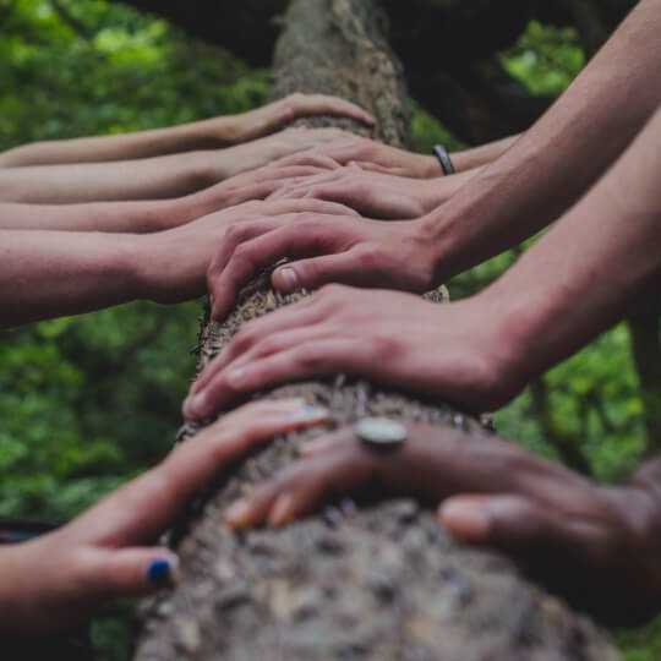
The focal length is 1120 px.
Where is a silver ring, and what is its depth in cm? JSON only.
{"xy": [381, 432], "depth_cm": 47.6}
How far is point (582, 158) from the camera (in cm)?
66.5
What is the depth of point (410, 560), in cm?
44.9
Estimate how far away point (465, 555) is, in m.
0.452
